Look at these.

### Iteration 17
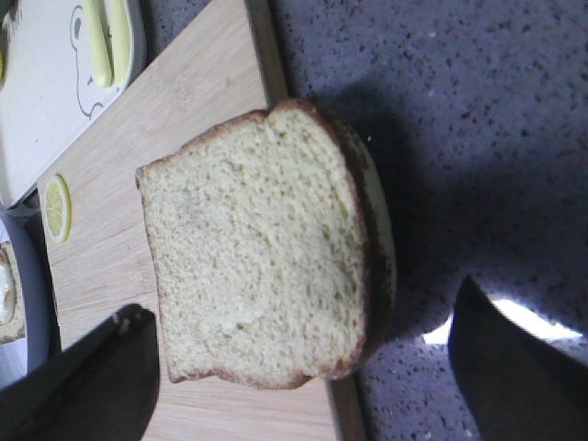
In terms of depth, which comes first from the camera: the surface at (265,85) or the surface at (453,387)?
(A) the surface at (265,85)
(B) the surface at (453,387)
B
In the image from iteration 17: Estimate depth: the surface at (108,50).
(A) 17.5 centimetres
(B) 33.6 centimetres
B

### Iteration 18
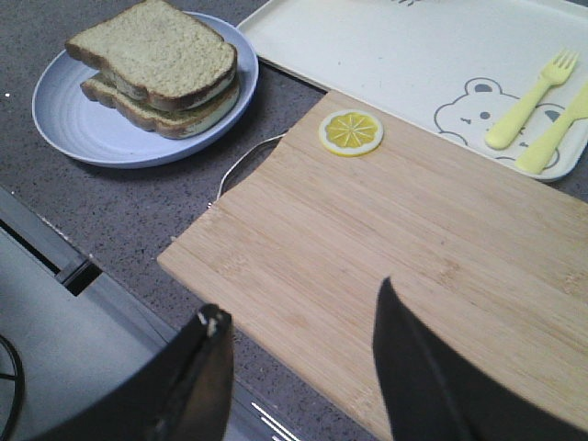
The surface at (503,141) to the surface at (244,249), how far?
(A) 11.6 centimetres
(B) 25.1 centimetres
B
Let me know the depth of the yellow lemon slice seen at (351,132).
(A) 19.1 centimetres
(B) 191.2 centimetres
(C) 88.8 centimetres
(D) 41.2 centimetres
D
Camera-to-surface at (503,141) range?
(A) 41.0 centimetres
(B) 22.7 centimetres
A

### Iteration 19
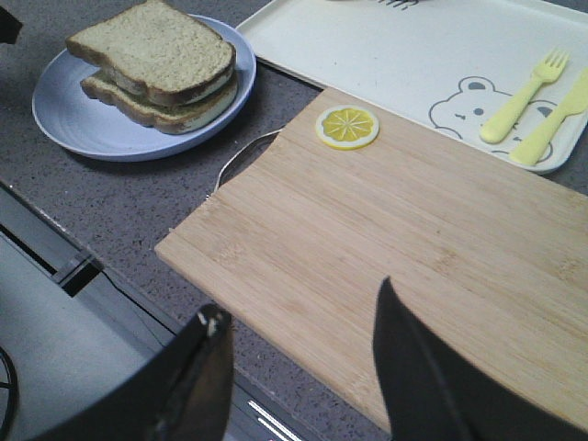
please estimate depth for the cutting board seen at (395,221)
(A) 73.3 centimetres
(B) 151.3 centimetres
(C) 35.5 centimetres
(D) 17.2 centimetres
C

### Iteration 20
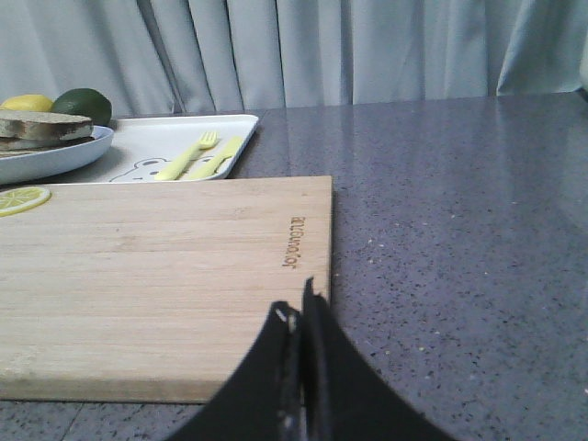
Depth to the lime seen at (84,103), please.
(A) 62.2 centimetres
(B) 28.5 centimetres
A
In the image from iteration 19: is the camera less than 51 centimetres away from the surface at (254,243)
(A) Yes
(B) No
A
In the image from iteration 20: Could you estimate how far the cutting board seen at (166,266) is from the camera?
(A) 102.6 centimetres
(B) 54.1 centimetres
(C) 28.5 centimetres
C
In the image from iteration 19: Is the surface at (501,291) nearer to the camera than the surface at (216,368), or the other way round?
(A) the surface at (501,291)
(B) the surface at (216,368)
B
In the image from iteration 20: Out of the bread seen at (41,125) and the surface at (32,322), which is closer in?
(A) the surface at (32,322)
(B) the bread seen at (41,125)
A
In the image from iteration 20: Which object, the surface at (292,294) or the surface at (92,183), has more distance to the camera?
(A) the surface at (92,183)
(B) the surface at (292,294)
A
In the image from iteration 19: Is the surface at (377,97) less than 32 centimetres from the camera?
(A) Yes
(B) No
B
